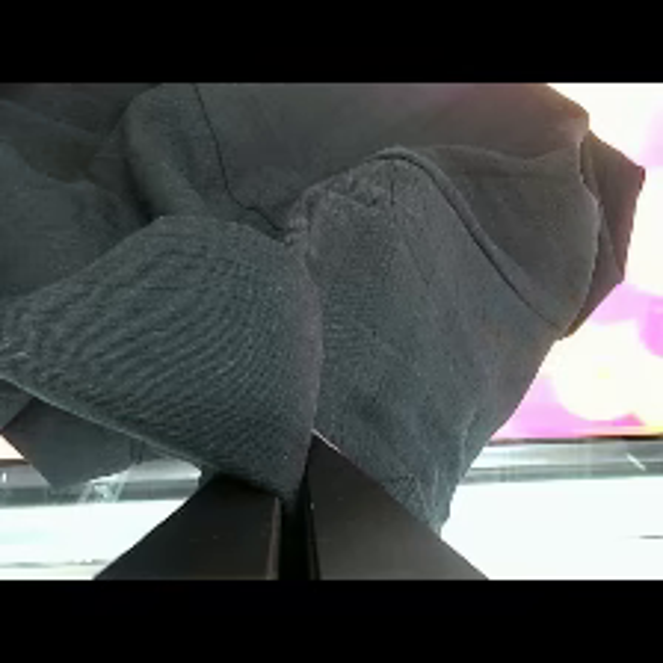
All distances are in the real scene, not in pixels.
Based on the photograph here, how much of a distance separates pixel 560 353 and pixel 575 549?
0.12m

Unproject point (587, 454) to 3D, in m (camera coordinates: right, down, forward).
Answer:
(0.177, 0.051, 0.401)

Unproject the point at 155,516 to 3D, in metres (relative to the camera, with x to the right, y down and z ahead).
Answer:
(-0.081, 0.091, 0.416)

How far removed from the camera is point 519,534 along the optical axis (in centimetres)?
41.3

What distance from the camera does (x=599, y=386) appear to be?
15.35 inches

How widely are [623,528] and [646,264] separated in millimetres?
159

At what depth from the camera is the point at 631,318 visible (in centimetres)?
37.8

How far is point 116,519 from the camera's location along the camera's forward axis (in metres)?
0.42

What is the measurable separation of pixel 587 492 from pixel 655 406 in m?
0.06

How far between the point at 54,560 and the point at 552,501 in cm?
30.5

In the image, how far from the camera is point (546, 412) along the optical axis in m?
0.39

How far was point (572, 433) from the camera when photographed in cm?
39.8

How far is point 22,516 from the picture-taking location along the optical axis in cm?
41.3

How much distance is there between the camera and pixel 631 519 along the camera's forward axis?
1.348 feet

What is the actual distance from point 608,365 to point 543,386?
0.04 meters

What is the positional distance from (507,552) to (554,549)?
2.9 cm

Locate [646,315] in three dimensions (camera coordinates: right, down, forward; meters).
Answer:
(0.199, -0.029, 0.378)

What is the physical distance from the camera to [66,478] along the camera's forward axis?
0.35m
